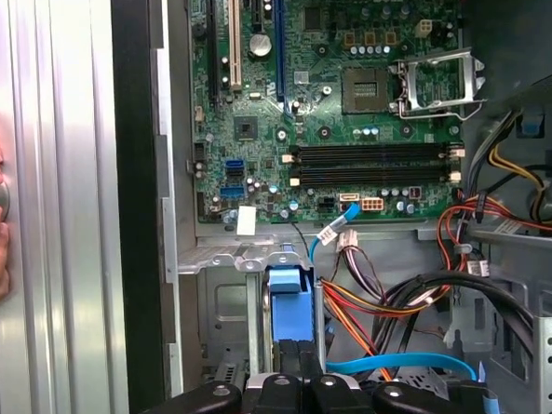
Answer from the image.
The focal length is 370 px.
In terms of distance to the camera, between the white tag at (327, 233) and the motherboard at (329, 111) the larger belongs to the motherboard.
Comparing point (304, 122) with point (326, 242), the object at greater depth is point (304, 122).
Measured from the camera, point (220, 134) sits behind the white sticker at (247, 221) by 5.8 centimetres.
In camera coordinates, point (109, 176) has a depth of 35.9 centimetres.
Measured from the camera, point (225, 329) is 35.6 centimetres away.
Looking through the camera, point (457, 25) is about 33.8 centimetres away.
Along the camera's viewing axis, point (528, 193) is 34.9 centimetres out.
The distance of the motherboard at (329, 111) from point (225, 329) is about 23.1 centimetres.
